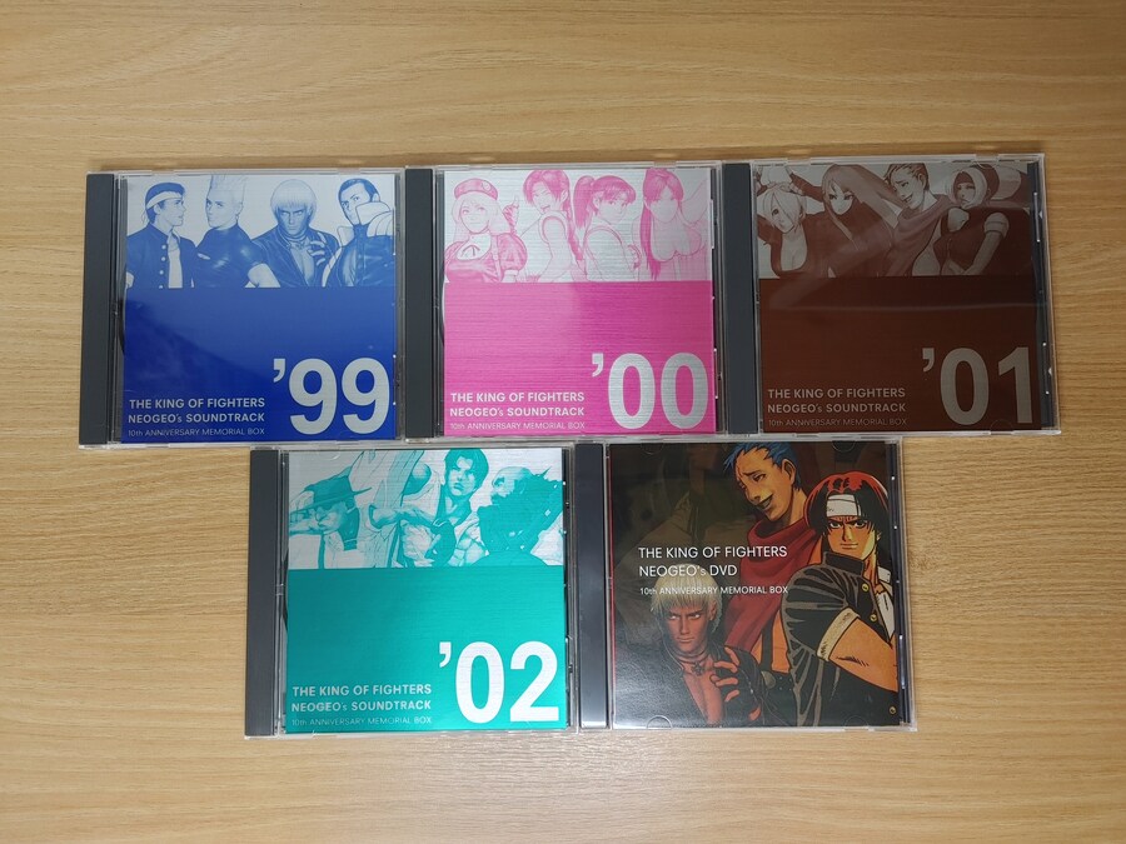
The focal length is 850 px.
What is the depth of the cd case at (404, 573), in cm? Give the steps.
Edges: (246, 593), (606, 593)
True size ≈ 15.8 cm
Size in pixels = 606 - 246 = 360 px
Depth = focal length · true size / size in pixels = 850 · 15.8 / 360 = 37.3 cm
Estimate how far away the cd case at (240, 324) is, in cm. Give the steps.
Edges: (82, 308), (402, 308)
True size ≈ 14.4 cm
Size in pixels = 402 - 82 = 320 px
Depth = focal length · true size / size in pixels = 850 · 14.4 / 320 = 38.2 cm
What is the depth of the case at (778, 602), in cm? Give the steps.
Edges: (610, 583), (905, 585)
True size ≈ 12.9 cm
Size in pixels = √((905 - 610)² + (585 - 583)²) = 295 px
Depth = focal length · true size / size in pixels = 850 · 12.9 / 295 = 37.2 cm
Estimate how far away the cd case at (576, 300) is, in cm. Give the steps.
Edges: (439, 300), (715, 300)
True size ≈ 12.4 cm
Size in pixels = 715 - 439 = 276 px
Depth = focal length · true size / size in pixels = 850 · 12.4 / 276 = 38.2 cm
